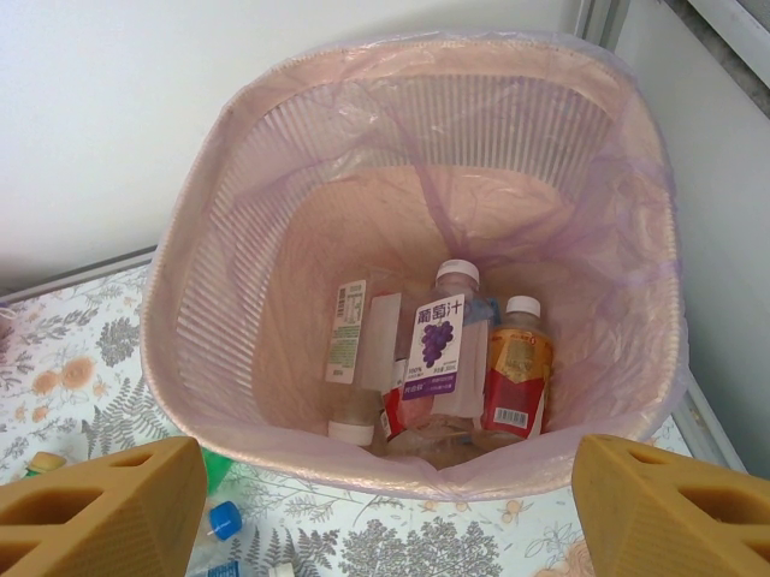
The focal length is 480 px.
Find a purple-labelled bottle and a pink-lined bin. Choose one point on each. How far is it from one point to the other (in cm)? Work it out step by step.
Purple-labelled bottle: pixel (440, 339), depth ≈ 39.9 cm
Pink-lined bin: pixel (301, 155), depth ≈ 34.6 cm
Difference across the image ≈ 17.7 cm
Depth difference = 39.9 - 34.6 = 5.3 cm
Distance = sqrt(difference across the image^2 + depth difference^2) = sqrt(17.7^2 + 5.3^2) = 18.5 cm
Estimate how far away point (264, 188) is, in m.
0.332
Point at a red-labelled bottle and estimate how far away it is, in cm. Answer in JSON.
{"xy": [517, 382], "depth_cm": 37.3}
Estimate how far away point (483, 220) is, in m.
0.414
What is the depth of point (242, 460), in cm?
19.1
